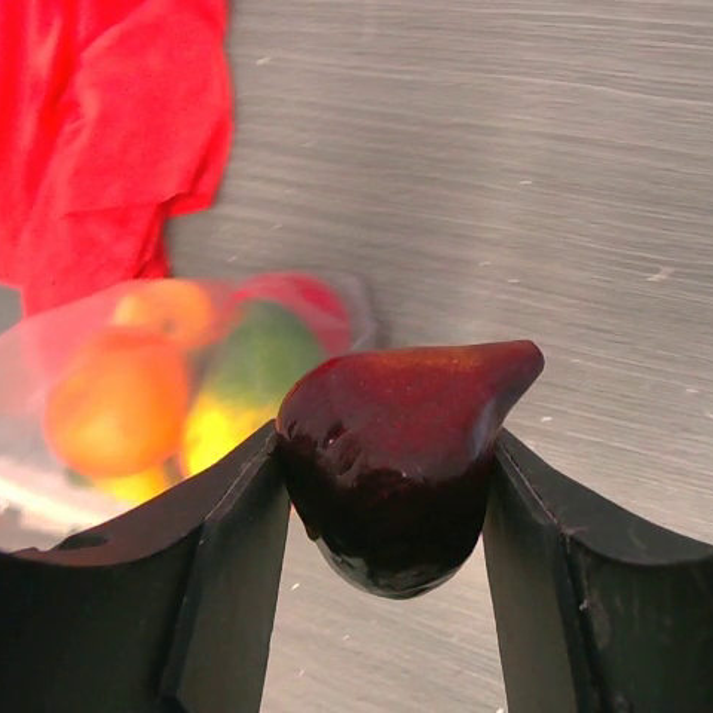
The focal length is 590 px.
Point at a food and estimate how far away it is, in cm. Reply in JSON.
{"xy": [389, 431], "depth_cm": 11.4}
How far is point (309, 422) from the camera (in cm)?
11.9
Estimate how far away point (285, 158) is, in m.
0.42
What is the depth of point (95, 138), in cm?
41.7
